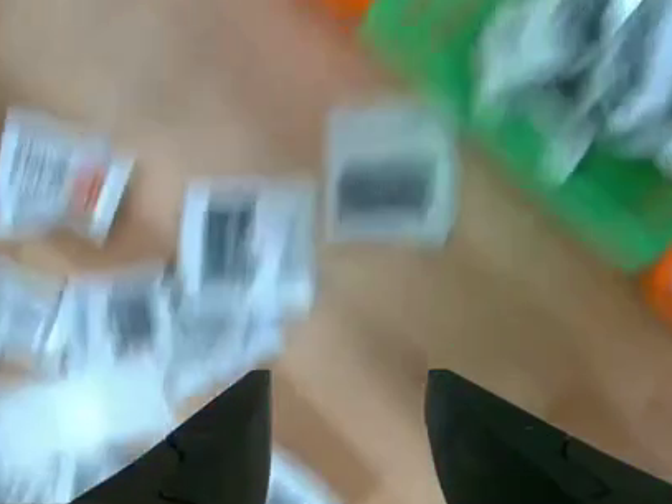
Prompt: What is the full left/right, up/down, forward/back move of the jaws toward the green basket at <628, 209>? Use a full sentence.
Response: Using the gripper's own axes, the move from the fingertips to the green basket is 10.0 centimetres to the right, 2.0 centimetres up and 8.7 centimetres forward.

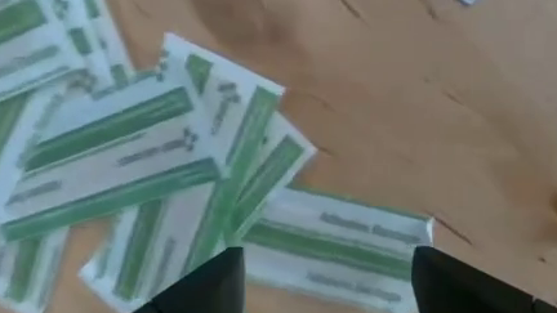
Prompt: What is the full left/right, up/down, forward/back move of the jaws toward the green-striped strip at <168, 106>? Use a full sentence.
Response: Using the gripper's own axes, the move from the fingertips to the green-striped strip at <168, 106> is 4.7 centimetres to the left, 3.6 centimetres up and 2.6 centimetres forward.

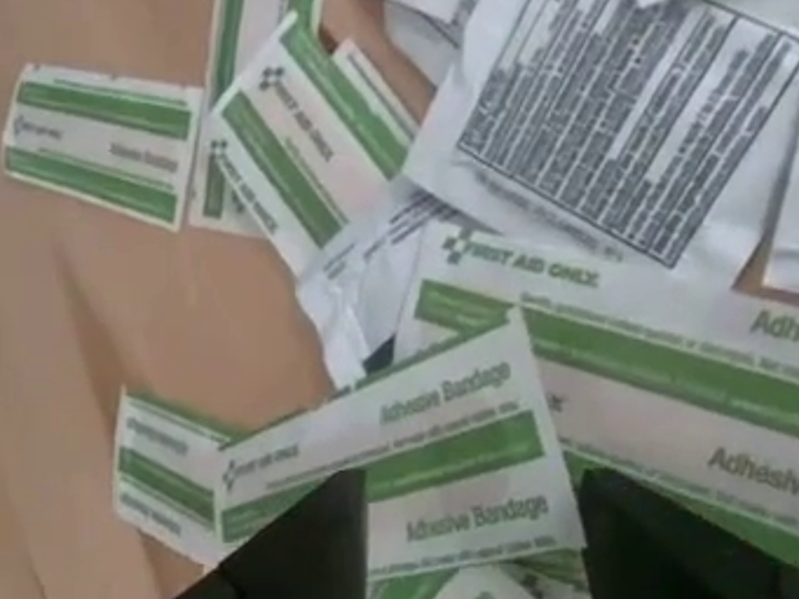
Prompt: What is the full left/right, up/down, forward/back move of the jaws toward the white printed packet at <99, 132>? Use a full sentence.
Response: Using the gripper's own axes, the move from the fingertips to the white printed packet at <99, 132> is 9.5 centimetres to the left, 4.3 centimetres up and 11.7 centimetres forward.

